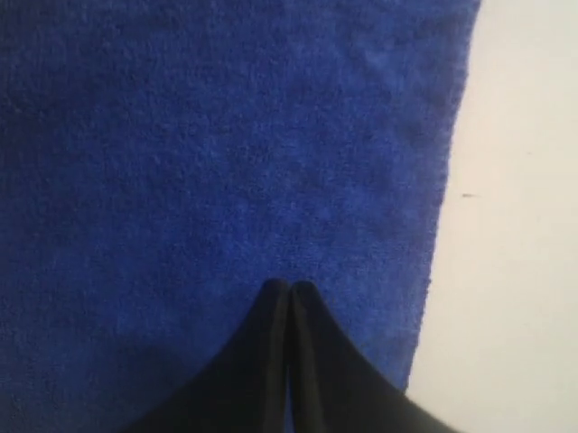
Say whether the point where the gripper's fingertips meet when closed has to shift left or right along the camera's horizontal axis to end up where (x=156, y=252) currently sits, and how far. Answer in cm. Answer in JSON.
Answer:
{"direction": "left", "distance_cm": 4.1}

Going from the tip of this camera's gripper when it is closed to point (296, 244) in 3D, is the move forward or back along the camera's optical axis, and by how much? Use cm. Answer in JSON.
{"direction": "forward", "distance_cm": 3.9}

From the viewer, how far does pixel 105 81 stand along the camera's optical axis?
0.129 m

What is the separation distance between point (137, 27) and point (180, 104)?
2.4 cm

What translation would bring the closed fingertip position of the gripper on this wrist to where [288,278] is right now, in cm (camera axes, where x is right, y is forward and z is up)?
(0.1, 4.0, 0.3)

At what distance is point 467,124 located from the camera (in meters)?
0.168

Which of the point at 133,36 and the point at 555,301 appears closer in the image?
the point at 133,36

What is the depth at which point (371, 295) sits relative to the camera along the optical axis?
17.2cm

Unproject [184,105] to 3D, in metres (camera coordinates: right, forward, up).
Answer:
(-0.032, 0.137, 0.028)

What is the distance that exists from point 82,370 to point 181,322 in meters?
0.032

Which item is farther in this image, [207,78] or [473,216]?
[473,216]

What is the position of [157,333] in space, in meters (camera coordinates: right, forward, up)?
(-0.042, 0.144, -0.044)

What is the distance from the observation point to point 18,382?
13.4 centimetres

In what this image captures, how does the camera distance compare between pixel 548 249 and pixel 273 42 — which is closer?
pixel 273 42

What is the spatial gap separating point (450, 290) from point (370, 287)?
0.036 meters

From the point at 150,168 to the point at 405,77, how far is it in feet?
0.304

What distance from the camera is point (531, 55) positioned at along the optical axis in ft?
0.561

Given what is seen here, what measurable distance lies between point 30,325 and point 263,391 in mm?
96

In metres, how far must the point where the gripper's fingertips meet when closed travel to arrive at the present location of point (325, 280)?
0.047

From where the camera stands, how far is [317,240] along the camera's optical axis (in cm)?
16.1

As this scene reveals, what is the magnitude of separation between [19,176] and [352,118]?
104 mm

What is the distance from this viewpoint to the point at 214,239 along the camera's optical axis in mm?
148

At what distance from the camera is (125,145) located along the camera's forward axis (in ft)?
0.440

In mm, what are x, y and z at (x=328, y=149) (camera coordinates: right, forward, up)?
(14, 154, 17)

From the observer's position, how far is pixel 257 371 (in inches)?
2.94
